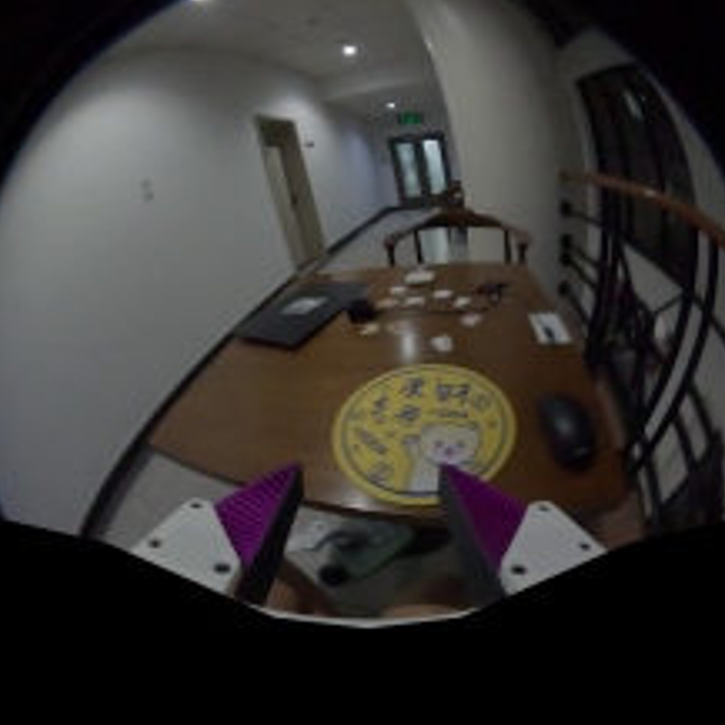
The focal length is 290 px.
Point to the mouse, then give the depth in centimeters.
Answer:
[572,425], 24.7 centimeters

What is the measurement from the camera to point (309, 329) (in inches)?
22.84

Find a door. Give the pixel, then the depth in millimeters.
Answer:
[299, 185], 3247 millimeters

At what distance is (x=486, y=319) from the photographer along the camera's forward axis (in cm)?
50.7

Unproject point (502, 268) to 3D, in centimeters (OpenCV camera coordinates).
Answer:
(37.7, -25.3, 69.6)

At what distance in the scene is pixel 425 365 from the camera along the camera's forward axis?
43.2 cm

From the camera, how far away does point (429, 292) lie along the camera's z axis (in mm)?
644

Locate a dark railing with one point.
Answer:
[646,292]

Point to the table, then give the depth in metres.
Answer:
(278,392), 0.452 metres

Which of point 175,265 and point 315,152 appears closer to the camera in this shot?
point 175,265

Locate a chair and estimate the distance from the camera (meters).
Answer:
[459, 218], 1.258 meters

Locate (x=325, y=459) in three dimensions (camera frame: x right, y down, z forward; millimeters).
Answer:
(-43, 114, 329)

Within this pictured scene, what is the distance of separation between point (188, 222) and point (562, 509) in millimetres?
2393

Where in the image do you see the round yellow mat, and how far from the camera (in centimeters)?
(422,429), 33.7 centimeters

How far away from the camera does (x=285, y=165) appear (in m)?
3.069

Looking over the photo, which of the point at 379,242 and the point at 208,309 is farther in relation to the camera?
the point at 379,242

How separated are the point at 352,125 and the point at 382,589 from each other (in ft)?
20.994

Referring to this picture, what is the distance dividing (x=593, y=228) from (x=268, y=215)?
302.8 centimetres

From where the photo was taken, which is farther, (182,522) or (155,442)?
(155,442)

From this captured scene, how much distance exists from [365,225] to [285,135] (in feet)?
9.088

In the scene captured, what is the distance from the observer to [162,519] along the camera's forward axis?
106.6 centimetres

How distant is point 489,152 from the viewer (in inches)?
45.63

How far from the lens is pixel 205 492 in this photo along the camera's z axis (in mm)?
1193
